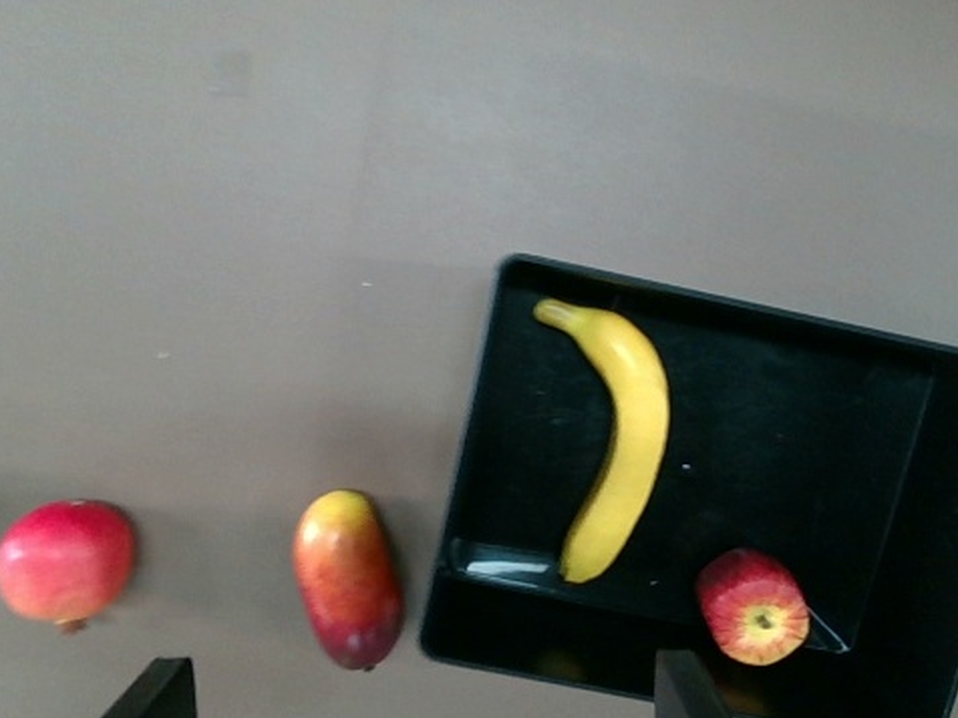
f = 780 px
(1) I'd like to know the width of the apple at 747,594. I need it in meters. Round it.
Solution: 0.06 meters
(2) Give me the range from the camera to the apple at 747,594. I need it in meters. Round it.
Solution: 0.49 meters
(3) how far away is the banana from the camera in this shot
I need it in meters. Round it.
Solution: 0.49 meters
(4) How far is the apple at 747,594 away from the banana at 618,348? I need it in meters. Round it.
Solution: 0.18 meters
